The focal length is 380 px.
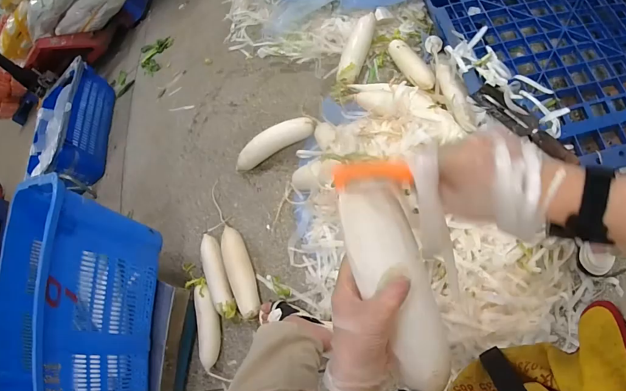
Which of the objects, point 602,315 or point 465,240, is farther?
point 465,240

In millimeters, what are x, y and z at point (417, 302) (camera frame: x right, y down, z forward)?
(86, 90, 296)

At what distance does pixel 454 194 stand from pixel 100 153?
5.349 feet

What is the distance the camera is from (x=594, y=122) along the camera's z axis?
21.70 inches

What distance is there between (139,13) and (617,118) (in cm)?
246.7

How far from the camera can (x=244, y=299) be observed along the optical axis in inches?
34.37

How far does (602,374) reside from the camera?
0.891 ft

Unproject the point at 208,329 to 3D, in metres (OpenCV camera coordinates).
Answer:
(-0.282, 0.334, 0.901)

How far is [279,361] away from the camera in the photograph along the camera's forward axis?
0.550 metres

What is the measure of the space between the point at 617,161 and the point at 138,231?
3.461 feet

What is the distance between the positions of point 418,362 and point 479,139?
0.662 ft

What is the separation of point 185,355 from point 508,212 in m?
0.951

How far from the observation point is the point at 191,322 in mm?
946

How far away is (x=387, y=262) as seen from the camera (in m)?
0.307

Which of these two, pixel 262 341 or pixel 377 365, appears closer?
pixel 377 365

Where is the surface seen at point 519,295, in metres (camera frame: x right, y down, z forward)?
(0.345, 0.170, 0.547)

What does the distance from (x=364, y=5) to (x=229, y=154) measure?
0.593m

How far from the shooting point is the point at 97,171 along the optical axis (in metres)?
1.482

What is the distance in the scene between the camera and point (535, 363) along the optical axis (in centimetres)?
39.7

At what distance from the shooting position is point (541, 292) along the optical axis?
567 millimetres
